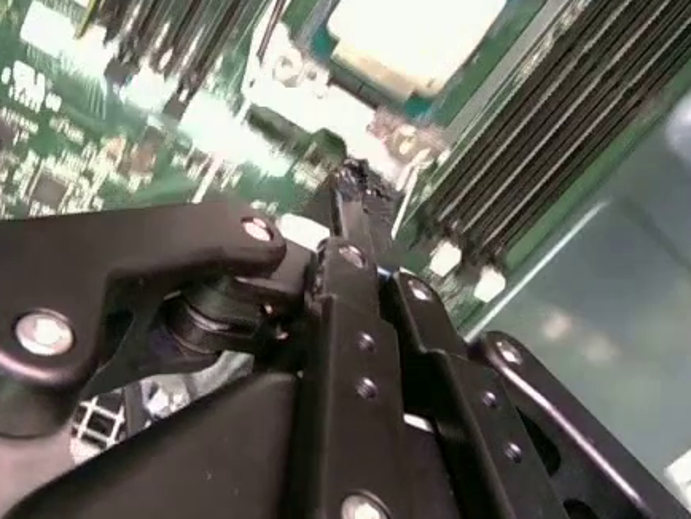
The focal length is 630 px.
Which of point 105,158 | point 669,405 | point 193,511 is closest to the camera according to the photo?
point 193,511

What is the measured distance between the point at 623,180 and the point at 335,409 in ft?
0.58

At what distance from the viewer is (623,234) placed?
0.685ft

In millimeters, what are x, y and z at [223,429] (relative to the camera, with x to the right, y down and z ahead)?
(-14, 20, 74)

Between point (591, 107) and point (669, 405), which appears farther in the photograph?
point (591, 107)

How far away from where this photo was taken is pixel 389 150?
213 mm

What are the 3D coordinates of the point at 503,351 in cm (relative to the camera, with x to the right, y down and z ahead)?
(3.0, 1.8, 12.4)

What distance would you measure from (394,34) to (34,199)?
141mm

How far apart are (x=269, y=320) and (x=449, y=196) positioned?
12.6 cm

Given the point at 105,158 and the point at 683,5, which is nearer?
the point at 683,5

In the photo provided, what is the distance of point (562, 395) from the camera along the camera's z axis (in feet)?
0.39

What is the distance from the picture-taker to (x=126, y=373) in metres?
0.10

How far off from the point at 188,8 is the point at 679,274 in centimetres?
16.3

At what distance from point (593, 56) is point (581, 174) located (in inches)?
1.60

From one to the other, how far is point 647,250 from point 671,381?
4.6cm

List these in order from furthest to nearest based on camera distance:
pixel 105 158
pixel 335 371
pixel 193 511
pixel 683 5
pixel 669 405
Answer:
pixel 105 158 > pixel 683 5 > pixel 669 405 > pixel 335 371 > pixel 193 511

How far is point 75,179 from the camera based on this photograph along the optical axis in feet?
0.72

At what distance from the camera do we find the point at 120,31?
0.19 meters

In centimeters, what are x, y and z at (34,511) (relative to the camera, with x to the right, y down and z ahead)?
(-2.8, 2.3, 5.5)

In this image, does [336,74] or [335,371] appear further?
[336,74]

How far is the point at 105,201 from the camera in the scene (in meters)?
0.23

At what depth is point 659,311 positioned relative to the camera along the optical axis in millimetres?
181

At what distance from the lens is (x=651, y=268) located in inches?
7.53
